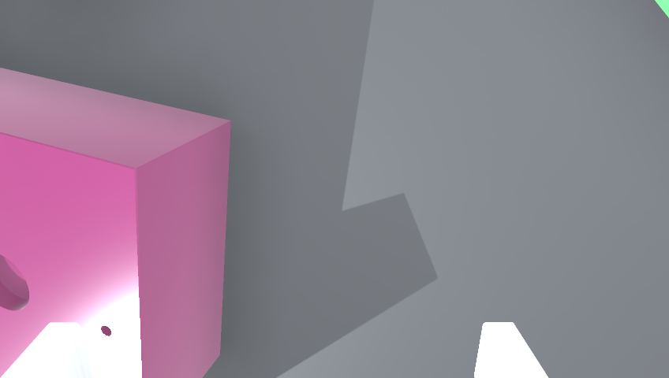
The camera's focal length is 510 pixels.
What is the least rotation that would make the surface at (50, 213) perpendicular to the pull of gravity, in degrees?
0
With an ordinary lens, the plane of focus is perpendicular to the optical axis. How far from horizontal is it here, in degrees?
28
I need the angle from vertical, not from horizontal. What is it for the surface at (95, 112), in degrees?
0
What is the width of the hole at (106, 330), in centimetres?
0.5
